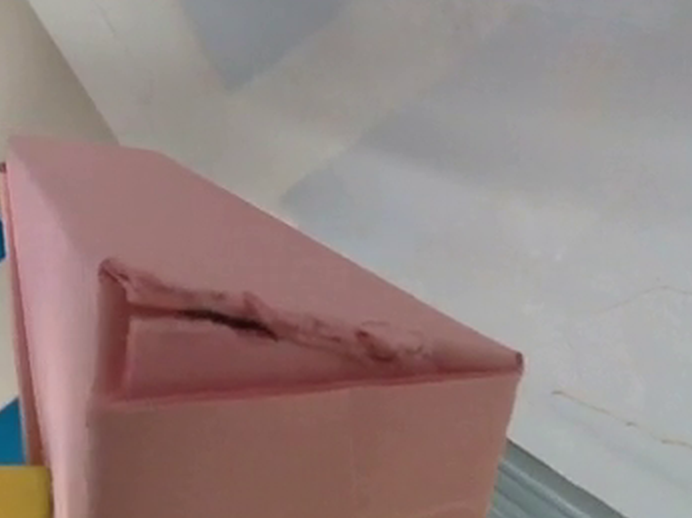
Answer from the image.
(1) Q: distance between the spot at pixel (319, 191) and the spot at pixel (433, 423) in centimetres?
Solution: 29.6 cm
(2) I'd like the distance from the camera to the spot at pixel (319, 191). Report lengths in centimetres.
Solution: 36.4 cm
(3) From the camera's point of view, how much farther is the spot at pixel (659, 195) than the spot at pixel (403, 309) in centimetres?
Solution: 10.5 cm
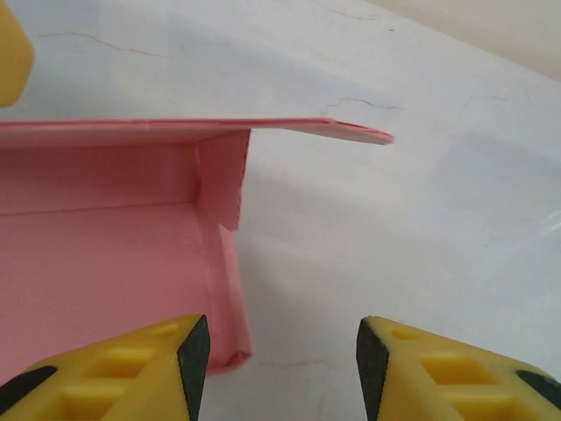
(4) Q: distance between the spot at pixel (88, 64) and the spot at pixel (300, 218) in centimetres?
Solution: 20.1 cm
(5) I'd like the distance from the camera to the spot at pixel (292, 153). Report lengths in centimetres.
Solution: 26.3 cm
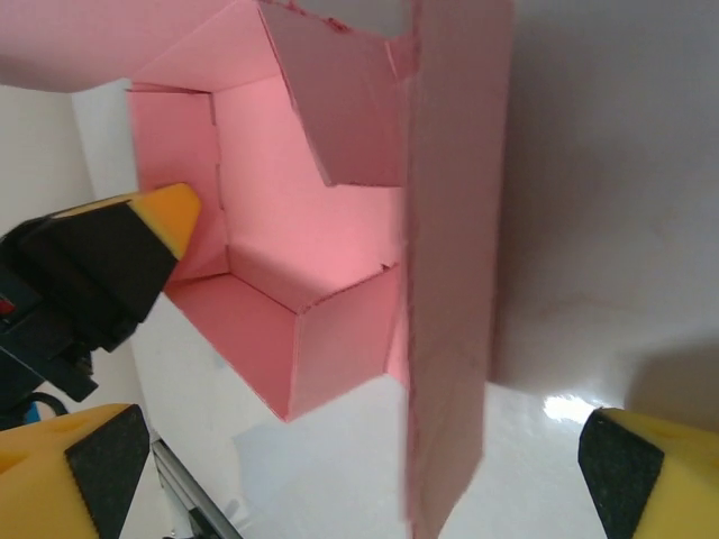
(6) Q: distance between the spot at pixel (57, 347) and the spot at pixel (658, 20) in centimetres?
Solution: 21.3 cm
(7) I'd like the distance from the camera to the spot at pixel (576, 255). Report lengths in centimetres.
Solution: 9.5 cm
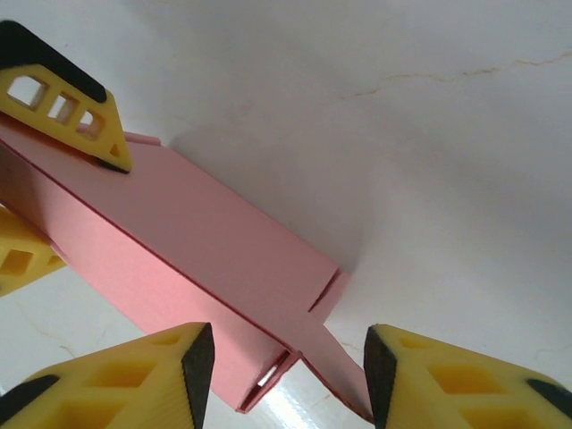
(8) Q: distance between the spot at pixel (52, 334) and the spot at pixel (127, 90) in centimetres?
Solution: 19.3 cm
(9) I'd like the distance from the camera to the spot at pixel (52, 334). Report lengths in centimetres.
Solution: 26.5 cm
